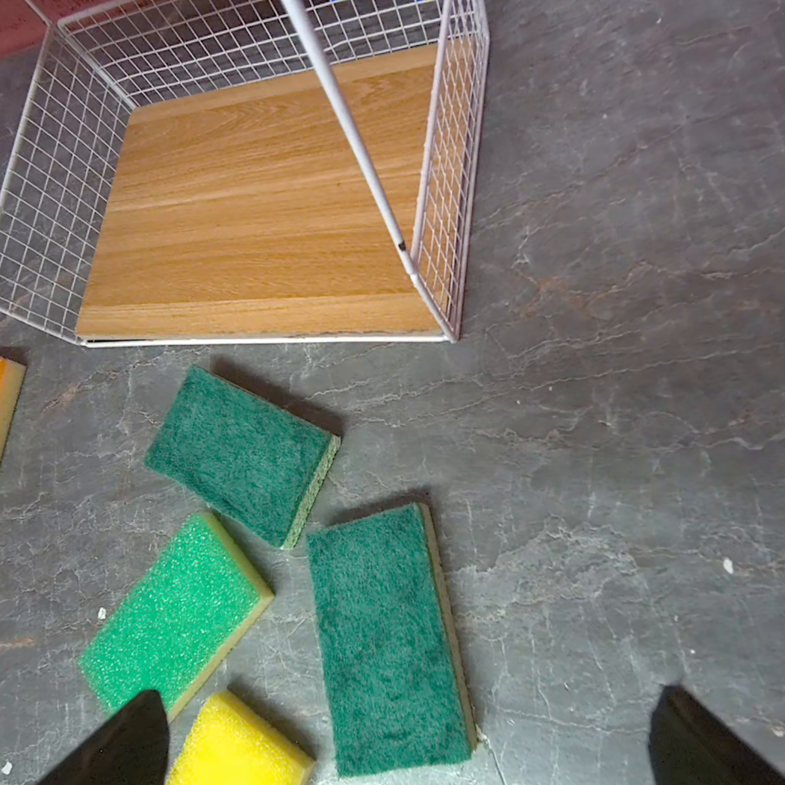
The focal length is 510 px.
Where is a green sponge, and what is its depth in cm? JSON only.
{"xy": [402, 720], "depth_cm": 24.4}
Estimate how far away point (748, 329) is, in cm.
25.0
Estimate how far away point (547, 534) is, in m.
0.260
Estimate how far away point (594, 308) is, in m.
0.276
